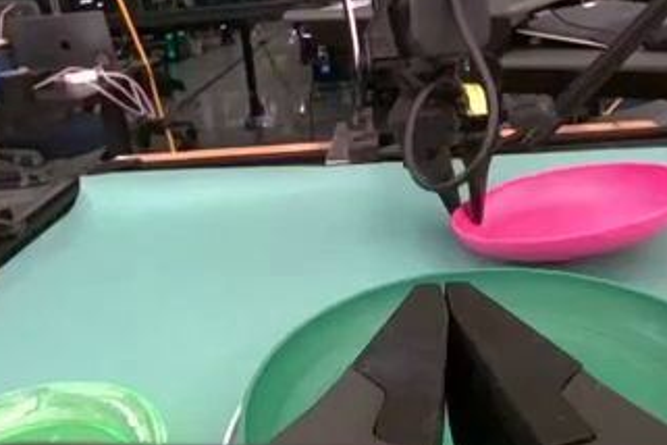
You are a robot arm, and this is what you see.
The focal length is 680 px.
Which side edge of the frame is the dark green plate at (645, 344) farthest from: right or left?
left
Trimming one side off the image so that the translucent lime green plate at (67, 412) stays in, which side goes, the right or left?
right
